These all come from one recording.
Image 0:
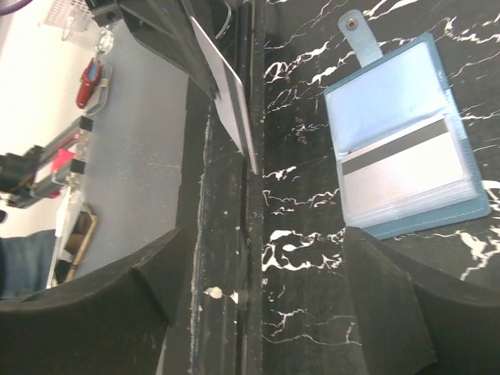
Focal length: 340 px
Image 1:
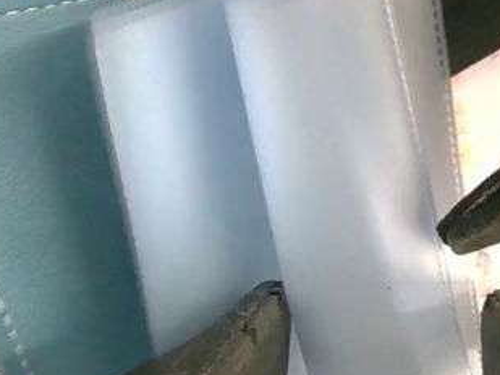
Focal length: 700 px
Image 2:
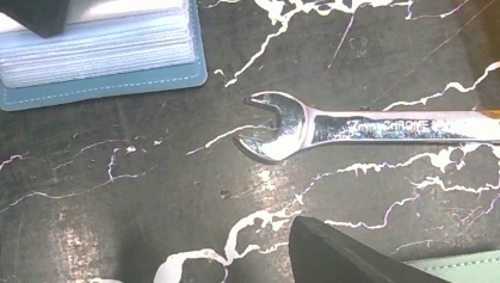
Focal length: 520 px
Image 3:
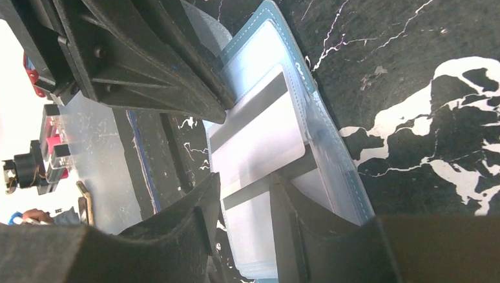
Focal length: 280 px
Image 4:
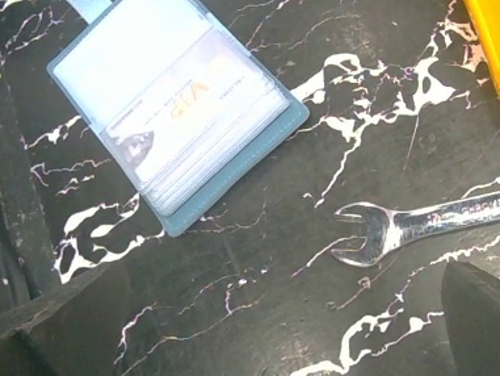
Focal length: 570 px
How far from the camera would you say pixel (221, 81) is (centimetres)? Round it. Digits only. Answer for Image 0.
20
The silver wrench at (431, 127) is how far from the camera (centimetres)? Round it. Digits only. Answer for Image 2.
26
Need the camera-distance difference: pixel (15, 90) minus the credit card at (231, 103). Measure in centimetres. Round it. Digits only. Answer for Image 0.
183
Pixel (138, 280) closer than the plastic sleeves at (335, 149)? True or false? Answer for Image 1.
False.
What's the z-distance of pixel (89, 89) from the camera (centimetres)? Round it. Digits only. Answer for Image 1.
13
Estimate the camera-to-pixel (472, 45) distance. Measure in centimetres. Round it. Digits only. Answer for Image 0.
25
